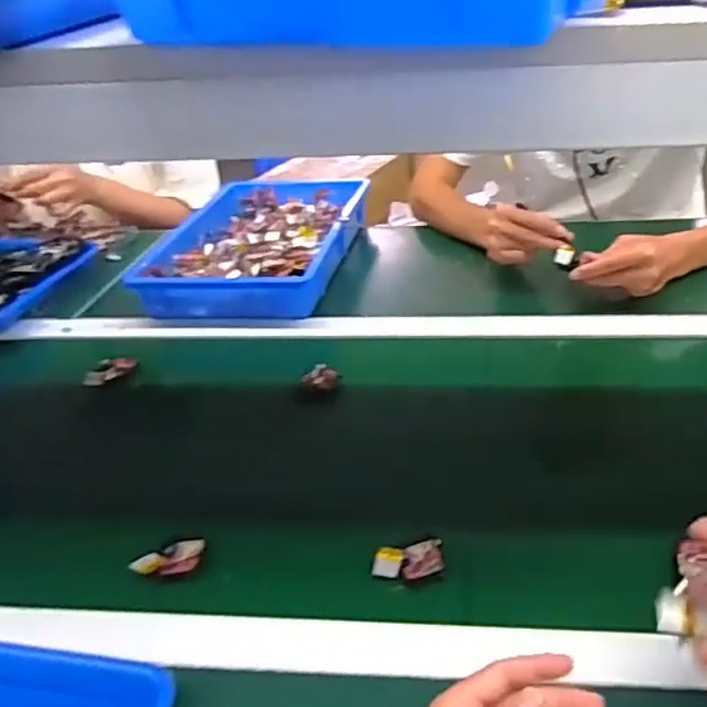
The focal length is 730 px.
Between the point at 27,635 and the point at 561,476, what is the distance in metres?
0.557

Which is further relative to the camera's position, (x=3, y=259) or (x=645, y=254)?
(x=3, y=259)

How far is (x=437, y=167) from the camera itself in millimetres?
1142

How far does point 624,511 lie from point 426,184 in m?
0.578

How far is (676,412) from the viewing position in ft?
2.589

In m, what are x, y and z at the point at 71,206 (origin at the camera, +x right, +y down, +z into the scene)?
(-0.420, -0.228, 1.193)

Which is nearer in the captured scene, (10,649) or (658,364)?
(10,649)

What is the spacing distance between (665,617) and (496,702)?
11.2 centimetres

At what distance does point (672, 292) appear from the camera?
0.920 metres

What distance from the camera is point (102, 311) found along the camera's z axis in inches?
41.36

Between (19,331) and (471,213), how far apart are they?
630 millimetres

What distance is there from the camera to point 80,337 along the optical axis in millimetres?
986

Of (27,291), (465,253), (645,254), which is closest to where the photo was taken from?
(645,254)

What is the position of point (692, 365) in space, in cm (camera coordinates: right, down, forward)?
(56.8, 2.0, 115.0)

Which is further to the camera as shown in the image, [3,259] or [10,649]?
[3,259]

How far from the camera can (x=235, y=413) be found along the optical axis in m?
0.872

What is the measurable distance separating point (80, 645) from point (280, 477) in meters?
0.240

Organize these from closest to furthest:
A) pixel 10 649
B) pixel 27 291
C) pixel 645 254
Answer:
pixel 10 649 → pixel 645 254 → pixel 27 291

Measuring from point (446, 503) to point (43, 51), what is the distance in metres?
0.620

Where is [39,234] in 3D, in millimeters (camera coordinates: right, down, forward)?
(-468, -186, 1204)

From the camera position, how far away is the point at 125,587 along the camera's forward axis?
62.0 centimetres

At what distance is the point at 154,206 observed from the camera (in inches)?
48.72

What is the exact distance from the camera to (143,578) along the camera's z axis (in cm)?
62.4
